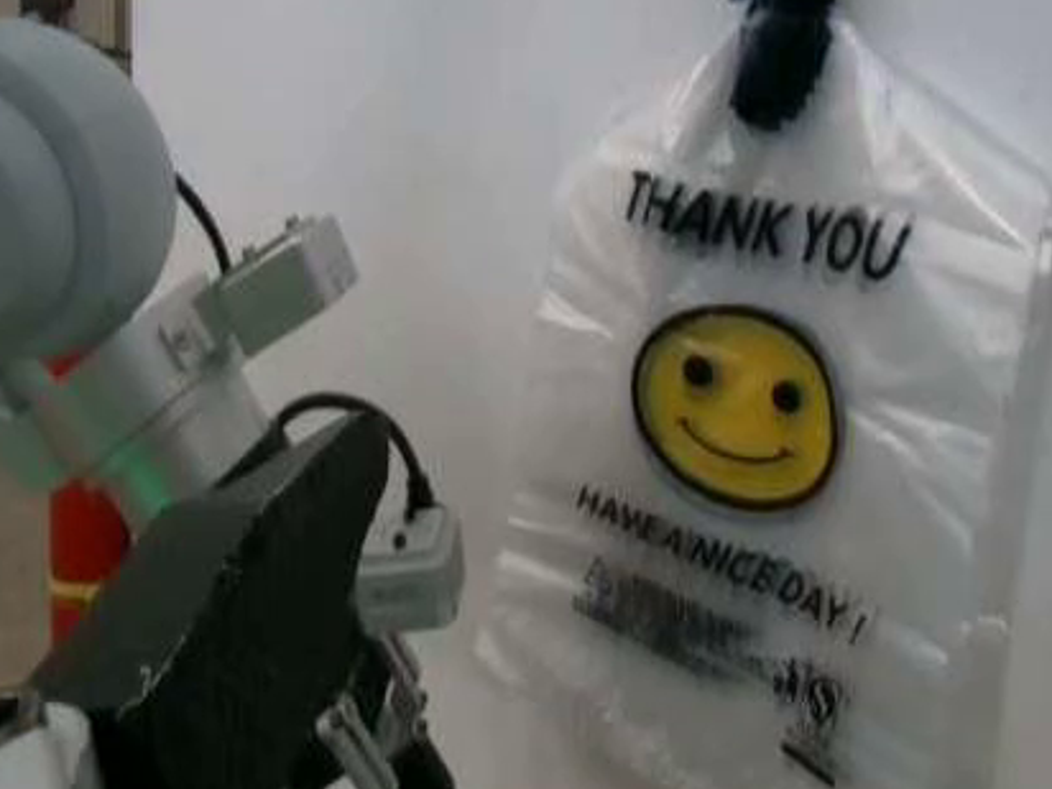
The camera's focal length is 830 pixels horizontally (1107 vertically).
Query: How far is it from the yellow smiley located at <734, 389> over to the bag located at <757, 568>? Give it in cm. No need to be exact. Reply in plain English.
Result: Straight line: 8 centimetres.
